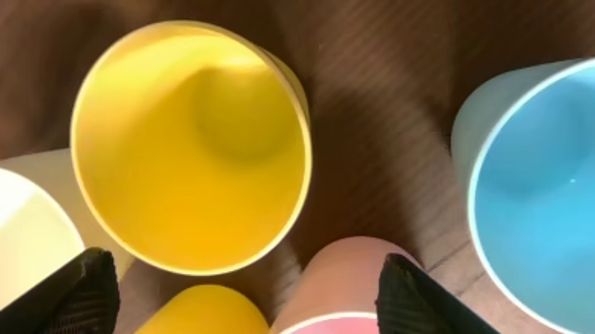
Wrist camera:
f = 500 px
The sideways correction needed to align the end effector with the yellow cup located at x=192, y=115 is 23 mm to the left.
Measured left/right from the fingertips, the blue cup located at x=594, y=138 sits 138 mm to the right.
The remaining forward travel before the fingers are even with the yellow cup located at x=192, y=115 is 137 mm.
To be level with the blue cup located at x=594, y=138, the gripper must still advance 100 mm.
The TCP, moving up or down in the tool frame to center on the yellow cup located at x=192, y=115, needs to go 26 mm down.
